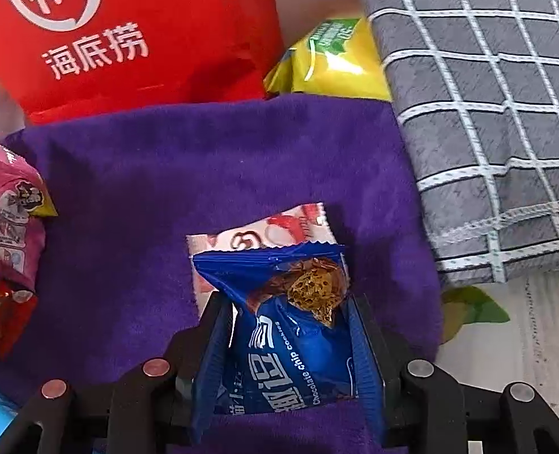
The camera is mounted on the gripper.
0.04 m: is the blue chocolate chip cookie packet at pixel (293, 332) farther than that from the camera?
Yes.
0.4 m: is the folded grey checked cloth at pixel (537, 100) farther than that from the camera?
No.
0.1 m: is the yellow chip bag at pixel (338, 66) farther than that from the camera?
Yes.
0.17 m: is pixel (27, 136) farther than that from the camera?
Yes.
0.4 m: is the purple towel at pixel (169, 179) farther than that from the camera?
No.
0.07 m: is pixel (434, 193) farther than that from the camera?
Yes.
